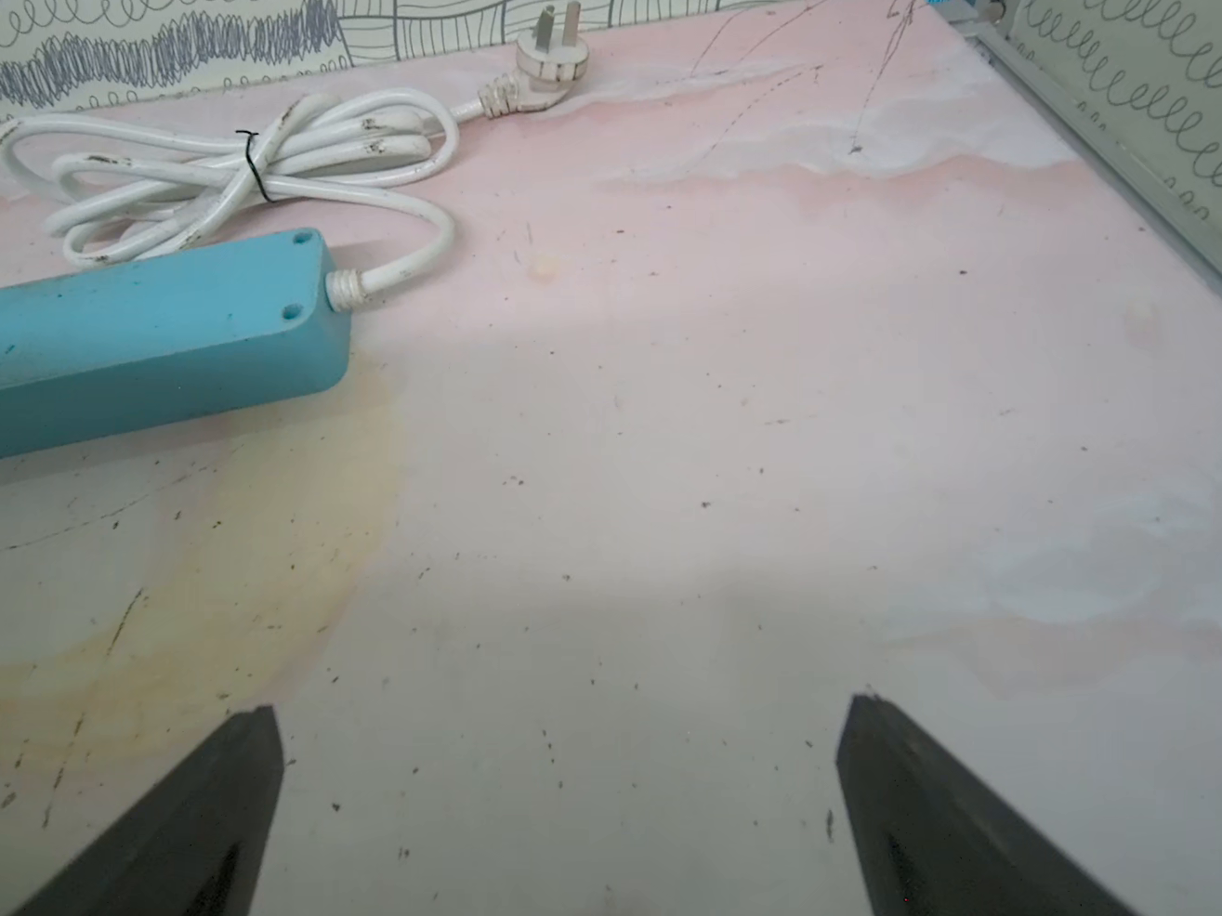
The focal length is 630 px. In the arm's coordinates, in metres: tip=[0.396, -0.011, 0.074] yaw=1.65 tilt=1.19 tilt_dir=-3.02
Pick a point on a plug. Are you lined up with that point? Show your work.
Plug: pixel (550, 63)
Going straight down, the gripper lands at: (582, 815)
Offset right in the picture: about -0.007 m
Offset up in the picture: about 0.269 m
Picture right, in the arm's axes = (cos(yaw), sin(yaw)) = (cos(1.65), sin(1.65)) = (-0.079, 0.997)
Picture up, in the arm's axes = (-sin(yaw), cos(yaw)) = (-0.997, -0.079)
Move = offset right * picture right + offset up * picture up = -0.007 * (-0.079, 0.997) + 0.269 * (-0.997, -0.079) = (-0.268, -0.028) m
Goal = tip + move = (0.396, -0.011) + (-0.268, -0.028) = (0.128, -0.039) m
Length of the move = sqrt((-0.268)^2 + (-0.028)^2) = 0.269 m
Lined up (within 0.02 m)? 0.269 >= 0.02, so no
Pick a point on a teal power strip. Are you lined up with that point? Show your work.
Teal power strip: pixel (96, 351)
Going straight down, the gripper lands at: (582, 815)
Offset right in the picture: about -0.152 m
Offset up in the picture: about 0.112 m
Picture right, in the arm's axes = (cos(yaw), sin(yaw)) = (cos(1.65), sin(1.65)) = (-0.079, 0.997)
Picture up, in the arm's axes = (-sin(yaw), cos(yaw)) = (-0.997, -0.079)
Move = offset right * picture right + offset up * picture up = -0.152 * (-0.079, 0.997) + 0.112 * (-0.997, -0.079) = (-0.100, -0.160) m
Goal = tip + move = (0.396, -0.011) + (-0.100, -0.160) = (0.296, -0.171) m
Length of the move = sqrt((-0.100)^2 + (-0.160)^2) = 0.189 m
Lined up (within 0.02 m)? 0.189 >= 0.02, so no
